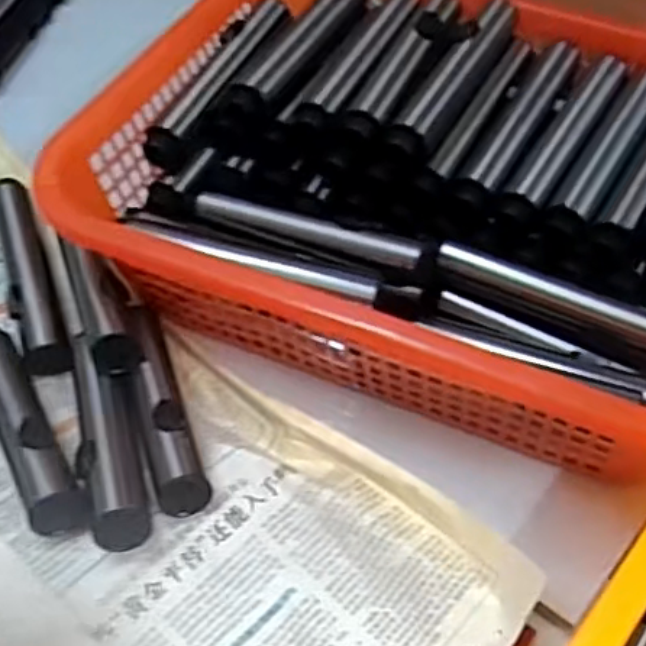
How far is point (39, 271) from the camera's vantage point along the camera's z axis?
1.712 feet

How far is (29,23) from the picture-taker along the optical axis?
0.72 metres

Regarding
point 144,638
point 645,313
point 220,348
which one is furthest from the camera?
point 220,348

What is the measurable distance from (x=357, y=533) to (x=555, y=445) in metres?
0.11

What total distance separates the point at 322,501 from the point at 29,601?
138 millimetres

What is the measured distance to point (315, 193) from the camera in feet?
1.67

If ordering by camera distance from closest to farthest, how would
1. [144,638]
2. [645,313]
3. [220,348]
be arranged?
[144,638], [645,313], [220,348]

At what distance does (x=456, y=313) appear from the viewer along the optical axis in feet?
1.58

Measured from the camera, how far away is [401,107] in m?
0.48

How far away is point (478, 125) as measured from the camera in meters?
0.51

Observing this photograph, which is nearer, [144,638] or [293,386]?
[144,638]

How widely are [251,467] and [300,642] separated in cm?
9.0

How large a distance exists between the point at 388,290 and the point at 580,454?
0.14 metres

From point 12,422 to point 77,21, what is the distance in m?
0.44

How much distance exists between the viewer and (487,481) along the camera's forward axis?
44.8 cm

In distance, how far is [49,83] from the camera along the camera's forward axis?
69.1 cm

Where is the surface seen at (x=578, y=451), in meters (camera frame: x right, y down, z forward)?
(0.128, 0.064, 0.408)

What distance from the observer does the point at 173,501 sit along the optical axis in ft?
1.29

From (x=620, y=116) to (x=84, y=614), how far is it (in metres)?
0.41

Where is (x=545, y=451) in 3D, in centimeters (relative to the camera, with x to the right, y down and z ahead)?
(11.5, 6.6, 42.5)

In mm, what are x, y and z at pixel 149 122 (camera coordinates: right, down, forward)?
(-102, -118, 519)

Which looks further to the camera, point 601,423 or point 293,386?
point 293,386

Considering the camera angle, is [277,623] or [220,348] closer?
[277,623]
